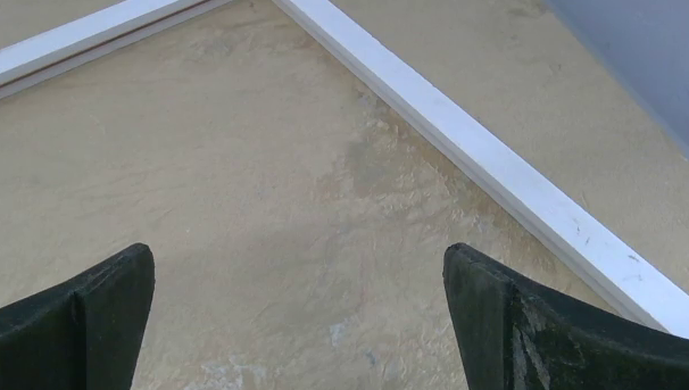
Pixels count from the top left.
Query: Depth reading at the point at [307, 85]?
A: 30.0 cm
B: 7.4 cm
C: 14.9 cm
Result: A: 30.0 cm
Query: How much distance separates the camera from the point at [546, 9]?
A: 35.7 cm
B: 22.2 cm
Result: A: 35.7 cm
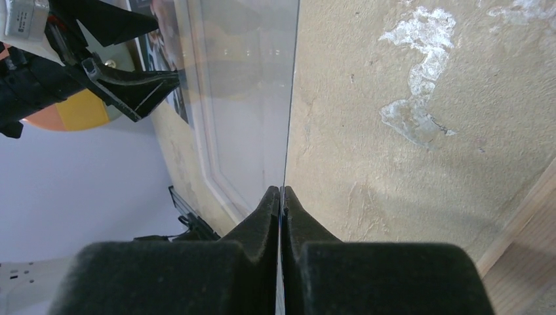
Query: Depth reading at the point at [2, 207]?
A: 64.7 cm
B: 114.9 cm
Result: A: 64.7 cm
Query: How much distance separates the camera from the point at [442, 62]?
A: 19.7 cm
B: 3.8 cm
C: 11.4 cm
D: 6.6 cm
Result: C: 11.4 cm
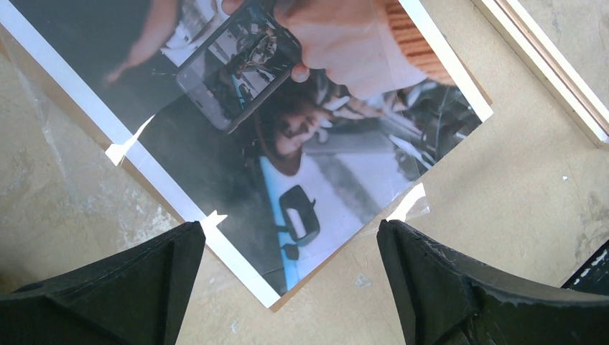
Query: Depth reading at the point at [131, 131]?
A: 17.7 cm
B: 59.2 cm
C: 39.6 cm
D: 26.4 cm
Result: D: 26.4 cm
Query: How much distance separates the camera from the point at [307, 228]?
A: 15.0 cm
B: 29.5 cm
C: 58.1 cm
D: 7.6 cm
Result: B: 29.5 cm
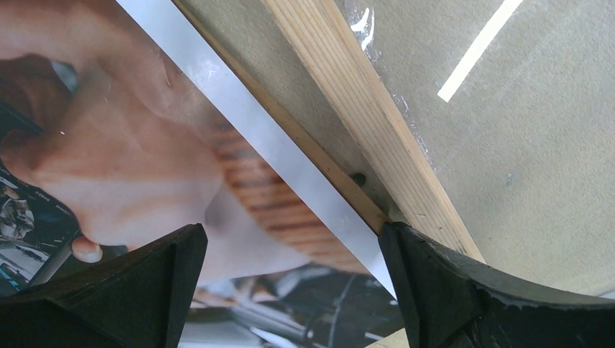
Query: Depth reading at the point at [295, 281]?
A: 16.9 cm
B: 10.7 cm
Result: A: 16.9 cm
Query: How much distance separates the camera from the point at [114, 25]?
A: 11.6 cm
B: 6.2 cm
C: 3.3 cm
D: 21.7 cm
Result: A: 11.6 cm
